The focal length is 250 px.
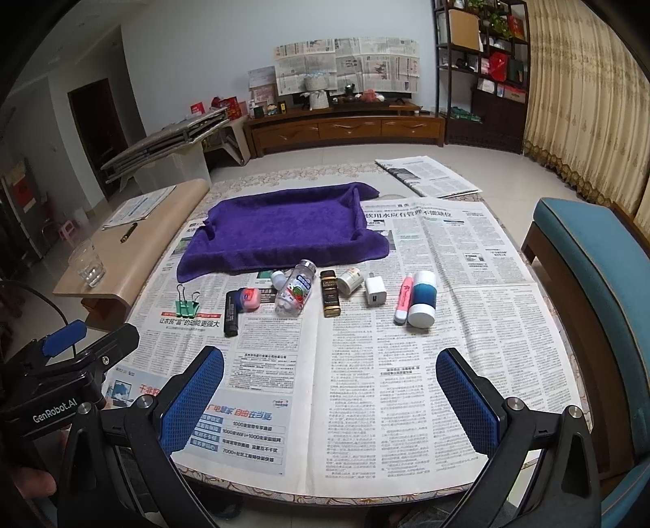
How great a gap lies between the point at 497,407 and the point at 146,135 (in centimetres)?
362.2

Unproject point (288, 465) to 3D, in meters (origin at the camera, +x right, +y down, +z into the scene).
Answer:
(-0.045, 0.202, 0.211)

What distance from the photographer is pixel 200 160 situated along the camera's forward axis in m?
1.547

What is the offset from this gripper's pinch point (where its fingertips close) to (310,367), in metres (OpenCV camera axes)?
(-0.024, 0.075, 0.164)

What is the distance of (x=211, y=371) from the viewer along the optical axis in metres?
0.094

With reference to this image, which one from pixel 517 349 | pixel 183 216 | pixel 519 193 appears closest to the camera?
pixel 517 349

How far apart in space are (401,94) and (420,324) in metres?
2.350

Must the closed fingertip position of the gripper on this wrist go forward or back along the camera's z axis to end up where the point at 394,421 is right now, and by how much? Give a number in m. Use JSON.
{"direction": "forward", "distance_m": 0.107}

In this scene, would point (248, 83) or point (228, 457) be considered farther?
point (248, 83)

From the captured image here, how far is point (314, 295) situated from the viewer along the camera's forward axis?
0.373 m

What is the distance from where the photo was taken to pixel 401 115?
1.851 metres

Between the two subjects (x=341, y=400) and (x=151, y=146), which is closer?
(x=341, y=400)

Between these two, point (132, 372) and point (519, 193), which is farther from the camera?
point (519, 193)

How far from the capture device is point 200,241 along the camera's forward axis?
17.99 inches

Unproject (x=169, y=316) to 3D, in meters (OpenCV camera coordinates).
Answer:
(-0.281, 0.068, 0.370)

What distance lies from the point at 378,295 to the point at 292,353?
13.8 centimetres

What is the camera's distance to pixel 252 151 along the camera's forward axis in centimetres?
208.1

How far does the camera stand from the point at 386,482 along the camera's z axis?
0.618ft

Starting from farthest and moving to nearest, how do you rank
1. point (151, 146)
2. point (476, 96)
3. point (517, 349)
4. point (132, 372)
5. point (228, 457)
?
point (476, 96), point (151, 146), point (132, 372), point (517, 349), point (228, 457)

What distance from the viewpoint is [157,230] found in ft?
1.673

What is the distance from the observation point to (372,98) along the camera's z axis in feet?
5.696

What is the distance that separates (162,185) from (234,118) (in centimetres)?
99.8

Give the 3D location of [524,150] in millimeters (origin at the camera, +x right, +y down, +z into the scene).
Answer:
(2171, -1424, 1888)

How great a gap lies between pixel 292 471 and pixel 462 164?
218.6cm

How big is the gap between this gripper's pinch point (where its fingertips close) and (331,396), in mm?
170

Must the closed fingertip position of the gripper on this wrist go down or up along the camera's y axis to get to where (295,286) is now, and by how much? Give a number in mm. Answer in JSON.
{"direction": "up", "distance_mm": 24}

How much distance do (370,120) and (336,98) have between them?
36.1 cm
